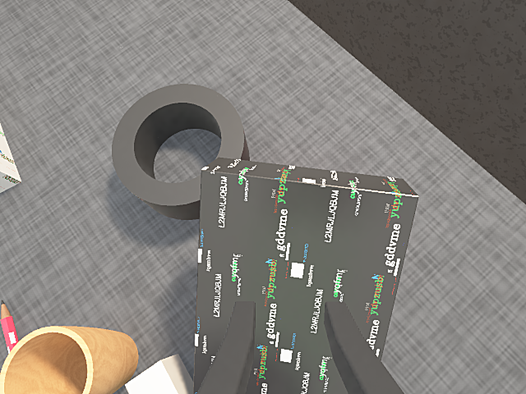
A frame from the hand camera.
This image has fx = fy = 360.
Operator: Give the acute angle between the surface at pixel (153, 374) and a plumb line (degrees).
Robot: 90
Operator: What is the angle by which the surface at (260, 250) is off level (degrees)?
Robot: 35
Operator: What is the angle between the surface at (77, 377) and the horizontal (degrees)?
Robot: 84
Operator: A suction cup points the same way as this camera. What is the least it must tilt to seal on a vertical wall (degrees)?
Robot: 72
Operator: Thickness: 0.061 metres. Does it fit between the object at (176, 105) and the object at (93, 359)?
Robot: Yes
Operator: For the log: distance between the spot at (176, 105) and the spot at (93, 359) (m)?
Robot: 0.210
